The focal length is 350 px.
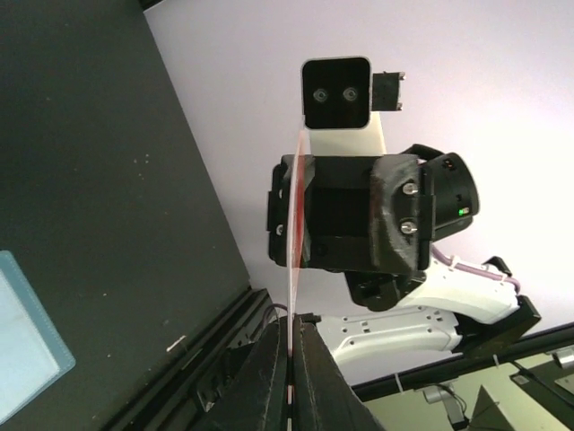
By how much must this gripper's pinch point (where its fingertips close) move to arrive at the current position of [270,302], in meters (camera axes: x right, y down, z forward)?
(-0.041, 0.159, 0.716)

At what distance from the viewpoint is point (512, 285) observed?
1.452 feet

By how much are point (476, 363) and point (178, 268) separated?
0.653 metres

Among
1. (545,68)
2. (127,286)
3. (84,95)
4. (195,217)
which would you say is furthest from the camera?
(545,68)

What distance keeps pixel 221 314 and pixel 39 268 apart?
1.069 feet

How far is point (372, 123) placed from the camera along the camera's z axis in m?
0.217

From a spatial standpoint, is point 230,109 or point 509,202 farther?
point 230,109

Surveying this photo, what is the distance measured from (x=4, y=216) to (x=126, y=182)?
0.185 m

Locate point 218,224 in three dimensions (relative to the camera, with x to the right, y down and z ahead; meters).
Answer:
(-0.139, 0.011, 0.705)

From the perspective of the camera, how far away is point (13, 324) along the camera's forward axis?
24.7 cm

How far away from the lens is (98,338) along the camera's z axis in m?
0.330

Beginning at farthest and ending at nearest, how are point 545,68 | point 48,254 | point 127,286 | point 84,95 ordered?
point 545,68, point 84,95, point 127,286, point 48,254

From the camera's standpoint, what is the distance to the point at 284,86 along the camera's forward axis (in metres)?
0.781

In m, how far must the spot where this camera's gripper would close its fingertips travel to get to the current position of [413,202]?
0.118

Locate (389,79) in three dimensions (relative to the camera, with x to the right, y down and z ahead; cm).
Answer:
(5.9, -8.1, 20.5)

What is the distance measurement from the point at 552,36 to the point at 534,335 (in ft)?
1.945

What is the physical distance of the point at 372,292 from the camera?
0.324m

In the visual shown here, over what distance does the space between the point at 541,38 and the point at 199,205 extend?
0.729 m

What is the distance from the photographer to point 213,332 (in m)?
0.535

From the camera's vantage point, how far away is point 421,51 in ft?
2.361

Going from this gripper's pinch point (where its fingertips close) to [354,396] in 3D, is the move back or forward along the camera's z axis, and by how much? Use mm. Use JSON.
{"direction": "back", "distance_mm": 37}

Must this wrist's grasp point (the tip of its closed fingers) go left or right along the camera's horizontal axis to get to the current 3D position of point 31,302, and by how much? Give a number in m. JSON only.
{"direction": "left", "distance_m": 0.195}

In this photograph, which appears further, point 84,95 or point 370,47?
point 370,47

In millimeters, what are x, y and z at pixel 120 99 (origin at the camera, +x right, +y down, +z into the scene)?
(-252, -179, 526)

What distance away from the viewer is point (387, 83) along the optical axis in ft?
0.674

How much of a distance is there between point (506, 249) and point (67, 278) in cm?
76.8
